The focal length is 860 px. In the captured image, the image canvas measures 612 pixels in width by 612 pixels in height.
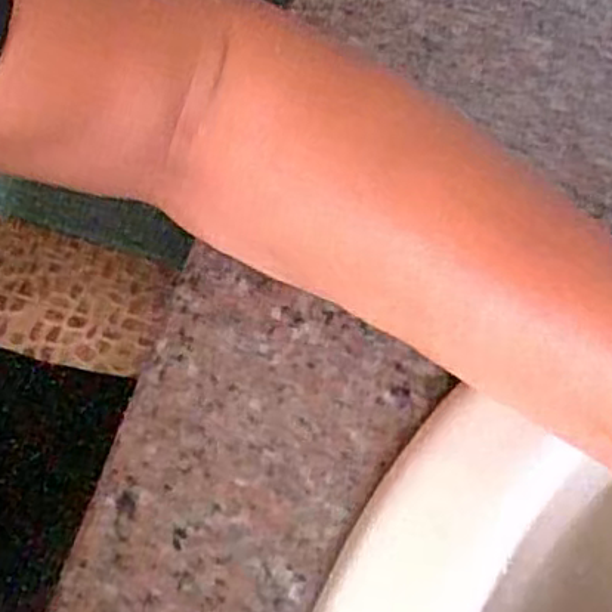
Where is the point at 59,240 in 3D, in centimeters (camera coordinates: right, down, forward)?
(-34.3, -9.4, 118.3)

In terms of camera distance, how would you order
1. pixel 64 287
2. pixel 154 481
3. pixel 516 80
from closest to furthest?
1. pixel 154 481
2. pixel 516 80
3. pixel 64 287

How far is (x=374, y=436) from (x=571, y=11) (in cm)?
23.5

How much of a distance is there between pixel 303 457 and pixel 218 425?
0.03 m

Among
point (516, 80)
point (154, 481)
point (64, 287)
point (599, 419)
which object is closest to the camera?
point (599, 419)

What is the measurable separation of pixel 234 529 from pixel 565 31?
26.9 cm

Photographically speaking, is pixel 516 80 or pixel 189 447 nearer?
pixel 189 447

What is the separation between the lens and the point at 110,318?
115.2 centimetres

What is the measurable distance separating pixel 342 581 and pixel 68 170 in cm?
15.2

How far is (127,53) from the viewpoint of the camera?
261mm

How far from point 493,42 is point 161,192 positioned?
0.604 feet

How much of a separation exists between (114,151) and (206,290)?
6.3 centimetres

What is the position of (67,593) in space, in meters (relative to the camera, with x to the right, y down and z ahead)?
(-0.068, 0.080, 0.259)

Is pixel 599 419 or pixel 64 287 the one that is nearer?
pixel 599 419

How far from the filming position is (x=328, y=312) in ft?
1.02

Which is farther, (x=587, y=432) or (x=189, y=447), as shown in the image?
(x=189, y=447)

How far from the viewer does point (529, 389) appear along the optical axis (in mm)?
257

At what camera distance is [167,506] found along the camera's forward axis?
0.899 feet

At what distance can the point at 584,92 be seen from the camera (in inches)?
14.91

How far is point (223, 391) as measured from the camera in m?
0.29

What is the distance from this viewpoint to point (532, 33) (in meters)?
0.39

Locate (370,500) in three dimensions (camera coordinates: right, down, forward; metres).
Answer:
(0.019, 0.057, 0.277)

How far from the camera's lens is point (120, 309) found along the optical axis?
1152mm
